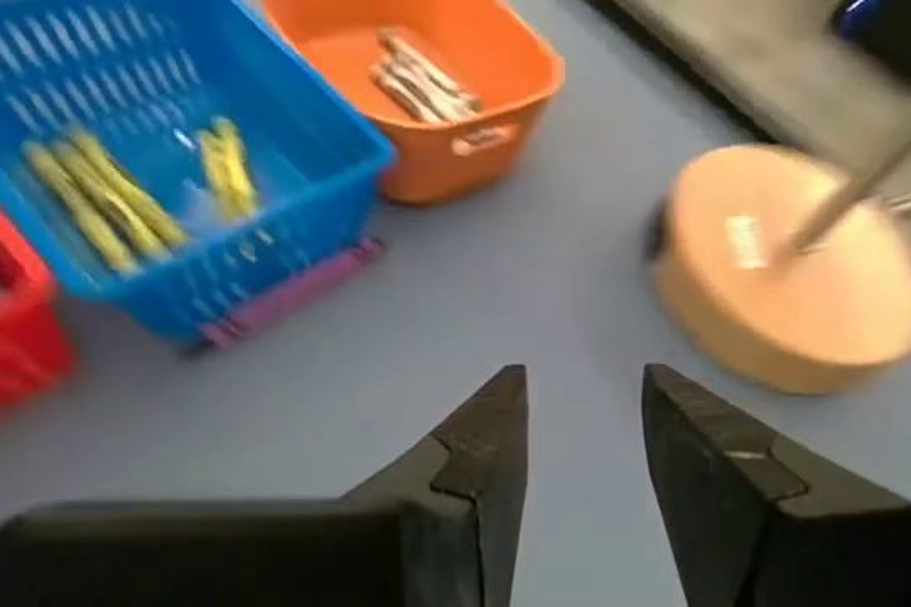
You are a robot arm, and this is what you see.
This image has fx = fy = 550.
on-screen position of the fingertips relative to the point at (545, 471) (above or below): above
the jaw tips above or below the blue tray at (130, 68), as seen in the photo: below
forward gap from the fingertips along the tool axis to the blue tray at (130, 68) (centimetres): 18
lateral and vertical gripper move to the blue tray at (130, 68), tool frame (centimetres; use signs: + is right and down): (-20, -7)
